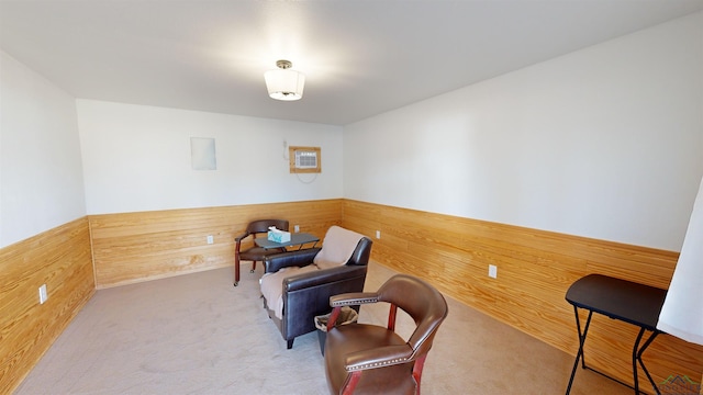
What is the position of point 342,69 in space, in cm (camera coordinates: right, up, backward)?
(-8, 110, -227)

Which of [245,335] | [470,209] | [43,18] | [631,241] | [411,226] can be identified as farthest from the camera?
[411,226]

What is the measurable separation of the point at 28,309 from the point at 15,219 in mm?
668

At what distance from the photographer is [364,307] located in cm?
272

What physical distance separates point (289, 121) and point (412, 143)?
83.4 inches

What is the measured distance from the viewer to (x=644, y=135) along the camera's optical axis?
1692 millimetres

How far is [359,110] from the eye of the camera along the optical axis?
3709 mm

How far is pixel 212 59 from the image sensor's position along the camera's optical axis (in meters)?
2.03

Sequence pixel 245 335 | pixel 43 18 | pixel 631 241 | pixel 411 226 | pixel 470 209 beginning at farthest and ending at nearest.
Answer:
pixel 411 226 → pixel 470 209 → pixel 245 335 → pixel 631 241 → pixel 43 18

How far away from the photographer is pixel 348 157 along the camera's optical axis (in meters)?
4.80

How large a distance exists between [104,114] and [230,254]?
2.31 m

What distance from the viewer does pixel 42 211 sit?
2207 mm

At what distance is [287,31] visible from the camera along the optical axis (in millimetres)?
1637

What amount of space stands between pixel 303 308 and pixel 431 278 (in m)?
1.82

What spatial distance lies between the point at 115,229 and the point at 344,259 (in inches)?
118

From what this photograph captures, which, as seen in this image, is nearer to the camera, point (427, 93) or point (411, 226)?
point (427, 93)

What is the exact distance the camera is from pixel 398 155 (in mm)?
3678

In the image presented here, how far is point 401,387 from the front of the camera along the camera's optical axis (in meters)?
1.25

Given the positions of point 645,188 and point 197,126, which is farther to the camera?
point 197,126

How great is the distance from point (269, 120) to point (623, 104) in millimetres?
4002

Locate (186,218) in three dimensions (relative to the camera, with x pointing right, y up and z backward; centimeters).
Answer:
(-231, -30, -368)

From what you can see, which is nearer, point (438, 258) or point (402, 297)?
point (402, 297)

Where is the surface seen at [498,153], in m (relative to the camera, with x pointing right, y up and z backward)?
(1.39, 0.42, -2.50)
